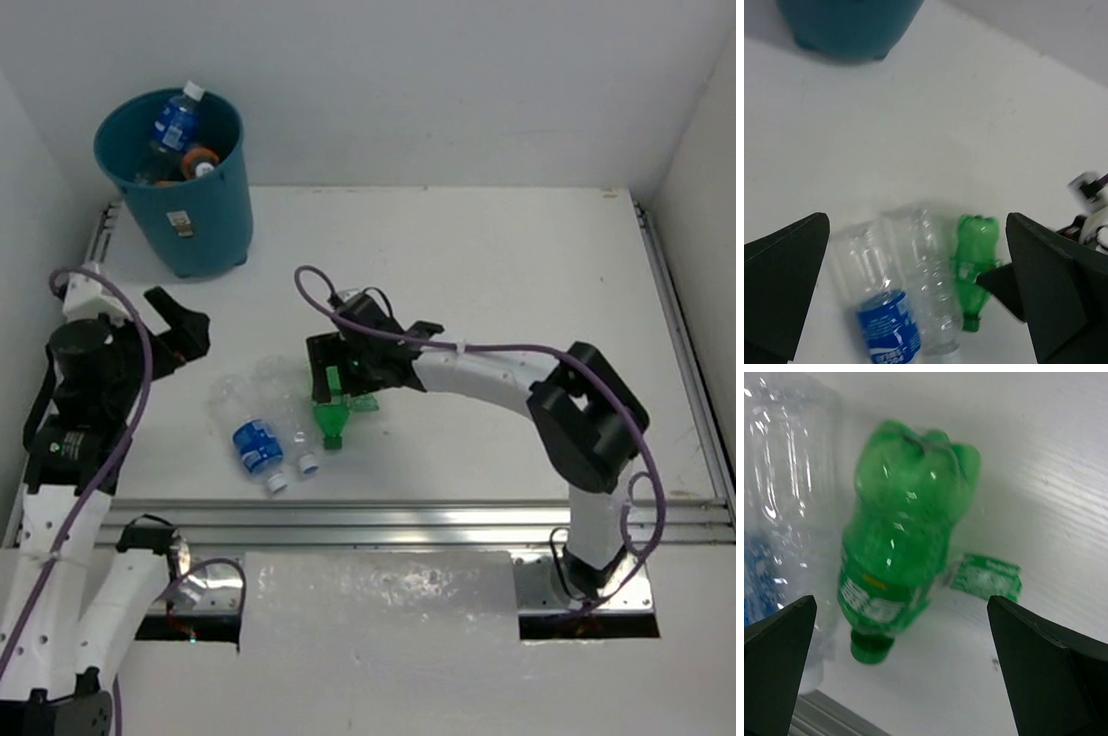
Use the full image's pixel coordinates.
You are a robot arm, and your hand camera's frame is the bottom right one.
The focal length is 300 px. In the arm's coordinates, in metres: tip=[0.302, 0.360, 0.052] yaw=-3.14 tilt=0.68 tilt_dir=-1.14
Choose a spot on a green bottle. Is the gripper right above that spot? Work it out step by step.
Green bottle: pixel (901, 539)
Where the gripper would land: (904, 598)
Offset right in the image ≈ 0.000 m
Offset up in the image ≈ 0.031 m
Image right, in the arm's axes = (cos(yaw), sin(yaw)) = (cos(-3.14), sin(-3.14)) = (-1.000, -0.002)
Image up, in the arm's axes = (-sin(yaw), cos(yaw)) = (0.002, -1.000)
Move = offset right * image right + offset up * image up = 0.000 * (-1.000, -0.002) + 0.031 * (0.002, -1.000) = (0.000, -0.031) m
Goal = tip + move = (0.302, 0.360) + (0.000, -0.031) = (0.302, 0.329) m
Distance to move = sqrt(0.000^2 + (-0.031)^2) = 0.031 m
Lined up (within 0.02 m)? 0.031 >= 0.02, so no
